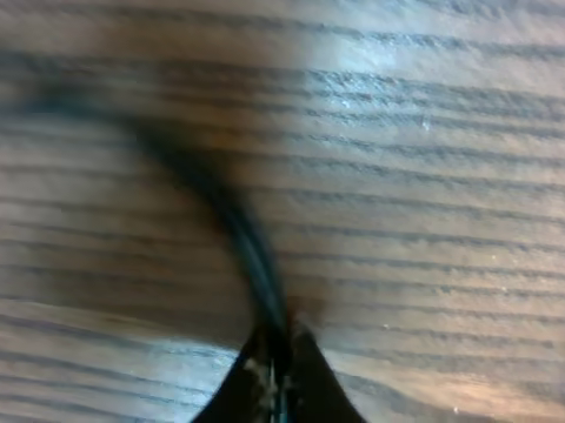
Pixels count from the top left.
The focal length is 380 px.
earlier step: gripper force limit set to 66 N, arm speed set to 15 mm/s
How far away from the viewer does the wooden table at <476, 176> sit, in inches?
3.5 inches

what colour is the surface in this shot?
it's brown with darker grain lines running across it.

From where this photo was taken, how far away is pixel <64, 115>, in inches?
3.1 inches

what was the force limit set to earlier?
66 N

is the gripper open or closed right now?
it looks closed, or nearly so, with the tips together at the dark strand.

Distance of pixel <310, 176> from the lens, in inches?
3.4 inches

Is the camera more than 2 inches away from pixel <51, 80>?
Yes

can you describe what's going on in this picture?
a thin, dark, cable-like thing curves across a brown wood-grain surface, getting blurry towards the upper left. its lower end meets the dark gripper tips at the bottom edge, and some light is reflecting off the surface.

